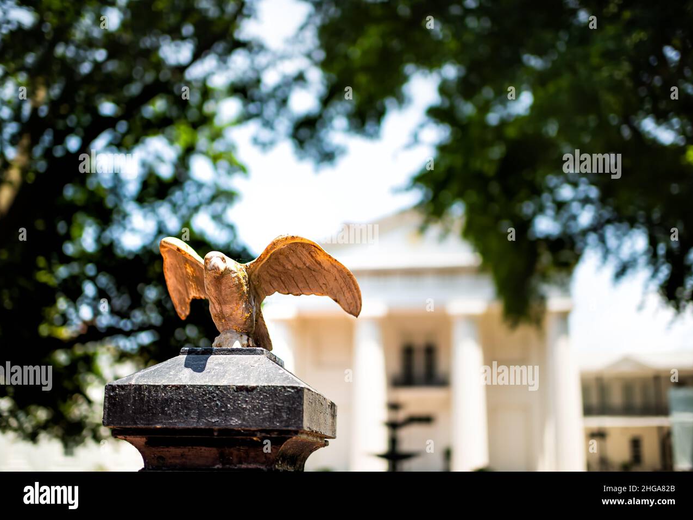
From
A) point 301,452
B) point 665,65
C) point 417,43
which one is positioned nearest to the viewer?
point 301,452

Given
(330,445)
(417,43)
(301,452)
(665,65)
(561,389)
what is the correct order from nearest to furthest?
(301,452) < (665,65) < (417,43) < (561,389) < (330,445)

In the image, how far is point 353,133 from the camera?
17250 millimetres

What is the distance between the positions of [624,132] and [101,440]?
1212cm

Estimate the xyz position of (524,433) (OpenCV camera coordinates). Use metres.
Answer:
(8.97, 8.76, 35.78)

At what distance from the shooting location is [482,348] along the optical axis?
3763 cm

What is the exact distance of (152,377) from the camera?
11.3 feet

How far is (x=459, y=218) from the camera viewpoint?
58.7ft

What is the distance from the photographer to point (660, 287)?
14249 millimetres

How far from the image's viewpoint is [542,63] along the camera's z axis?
13541mm

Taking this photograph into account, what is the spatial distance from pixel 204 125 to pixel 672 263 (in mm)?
10613

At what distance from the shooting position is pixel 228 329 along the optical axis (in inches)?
155

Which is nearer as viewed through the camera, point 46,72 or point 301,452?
point 301,452

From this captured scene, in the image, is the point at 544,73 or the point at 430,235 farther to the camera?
the point at 430,235

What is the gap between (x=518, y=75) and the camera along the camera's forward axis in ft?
44.8

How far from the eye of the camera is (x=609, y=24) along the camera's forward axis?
13.1 metres

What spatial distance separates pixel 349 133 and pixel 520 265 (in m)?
5.24

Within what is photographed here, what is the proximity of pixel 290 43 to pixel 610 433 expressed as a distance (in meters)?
26.1

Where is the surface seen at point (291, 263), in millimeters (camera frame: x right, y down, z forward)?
(-319, 19, 4150)

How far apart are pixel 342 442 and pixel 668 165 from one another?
1037 inches

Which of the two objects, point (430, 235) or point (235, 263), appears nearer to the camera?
point (235, 263)

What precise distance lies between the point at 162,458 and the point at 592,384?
34826 millimetres

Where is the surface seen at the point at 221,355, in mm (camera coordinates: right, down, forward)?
(-653, 496, 3710)
